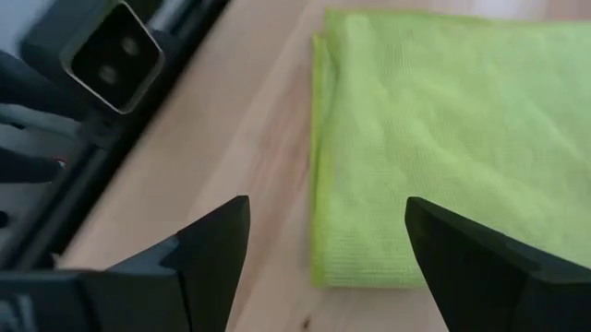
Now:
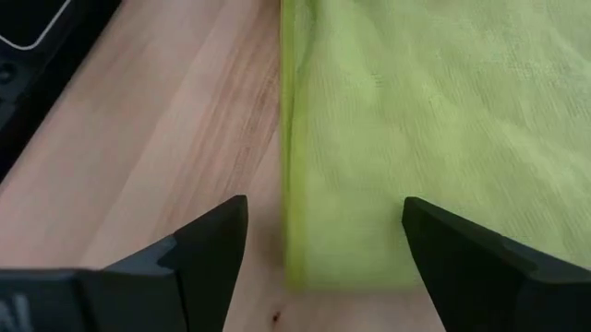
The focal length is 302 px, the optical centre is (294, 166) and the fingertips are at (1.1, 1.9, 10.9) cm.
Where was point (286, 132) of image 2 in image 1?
[314, 166]
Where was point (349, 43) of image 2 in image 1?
[364, 101]
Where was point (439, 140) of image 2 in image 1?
[431, 176]
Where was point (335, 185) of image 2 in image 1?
[351, 208]
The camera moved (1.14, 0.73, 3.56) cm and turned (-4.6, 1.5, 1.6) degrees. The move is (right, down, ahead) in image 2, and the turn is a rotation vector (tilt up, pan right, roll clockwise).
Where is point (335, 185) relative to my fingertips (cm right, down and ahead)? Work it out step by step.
Match in image 1: (351, 208)
Lens distortion: small
Without the rotation = (351, 208) rotated by (4.6, -1.5, -1.6) degrees = (343, 182)
Parallax in x = 343 - 335 = 8 px, too small to triangulate
Depth ~ 12.1 cm
Right of the camera = (x - centre x) * depth / focal length = (335 - 294) * 12.1 / 302 = 1.6 cm
Down from the camera = (y - centre y) * depth / focal length = (185 - 166) * 12.1 / 302 = 0.8 cm
From the fingertips = (right, down, depth) - fingertips = (1.6, 0.8, 12.1) - (1.1, 1.9, 10.9) = (0.5, -1.1, 1.2) cm
Between the fingers? maybe
